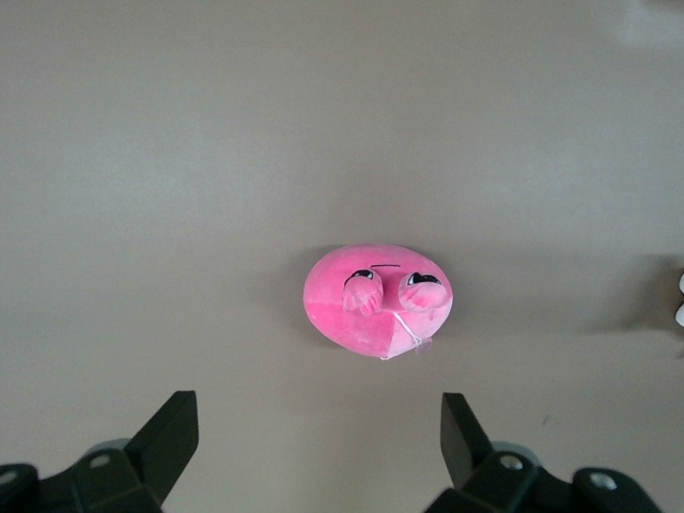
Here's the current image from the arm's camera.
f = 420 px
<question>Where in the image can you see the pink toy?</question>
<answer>(377, 302)</answer>
